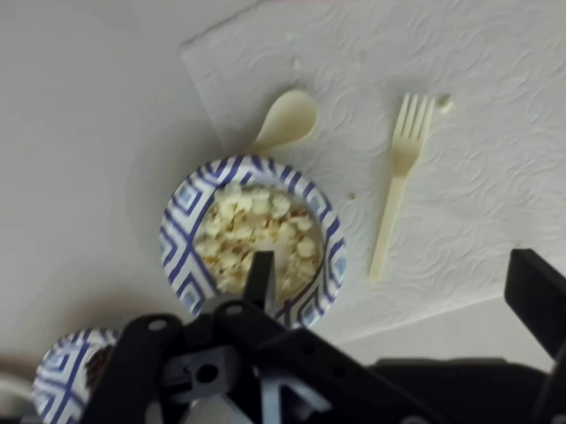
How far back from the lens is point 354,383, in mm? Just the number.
81

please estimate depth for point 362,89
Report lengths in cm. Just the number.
32.4

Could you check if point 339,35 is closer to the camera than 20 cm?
no

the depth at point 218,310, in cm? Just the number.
11.6

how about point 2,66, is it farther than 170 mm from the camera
yes

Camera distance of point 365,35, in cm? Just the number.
31.6

